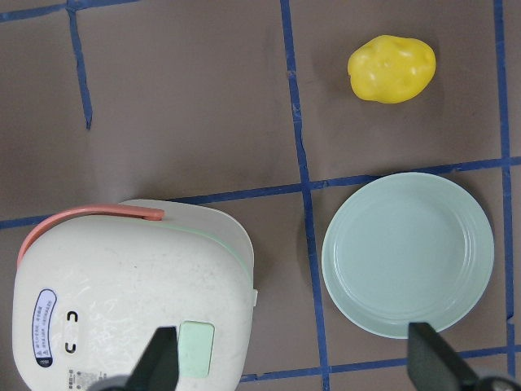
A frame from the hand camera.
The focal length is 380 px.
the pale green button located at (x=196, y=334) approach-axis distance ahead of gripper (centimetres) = 12.1
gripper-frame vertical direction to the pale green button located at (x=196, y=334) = down
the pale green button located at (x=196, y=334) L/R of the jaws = left
